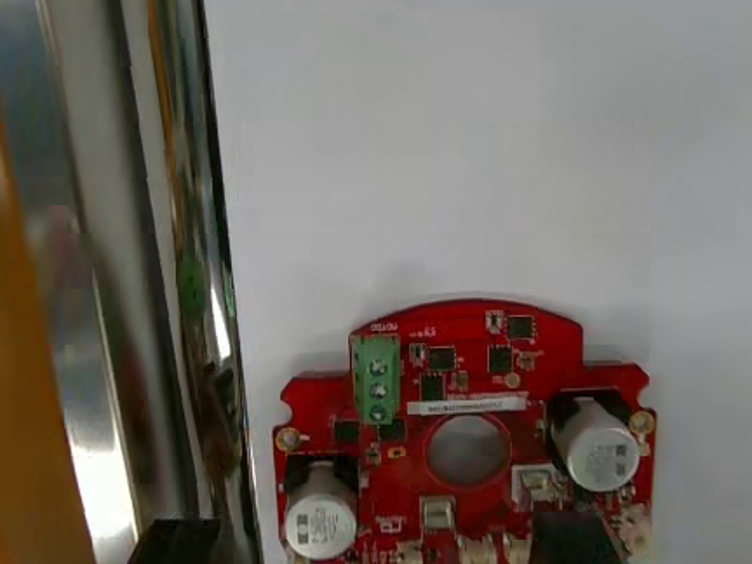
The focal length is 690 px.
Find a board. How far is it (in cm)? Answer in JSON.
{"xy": [460, 467], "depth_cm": 16.4}
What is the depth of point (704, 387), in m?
0.167
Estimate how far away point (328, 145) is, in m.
0.143
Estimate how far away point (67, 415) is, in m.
0.131
